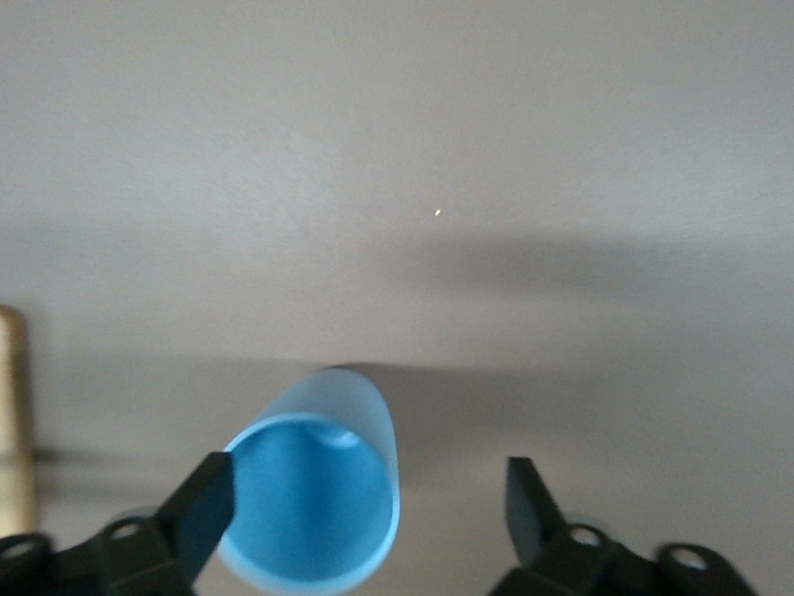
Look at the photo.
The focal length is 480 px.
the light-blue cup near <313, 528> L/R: left
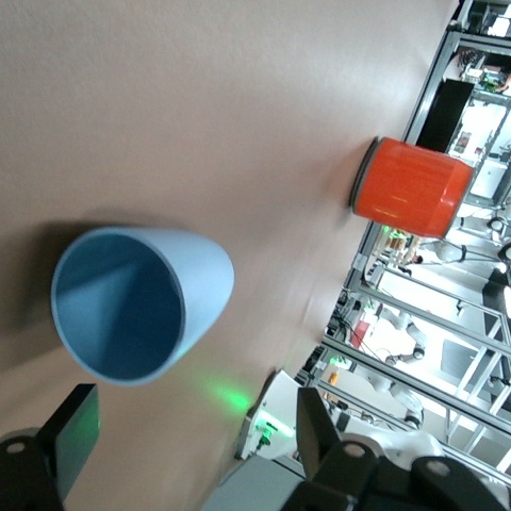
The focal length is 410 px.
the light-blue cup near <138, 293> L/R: left
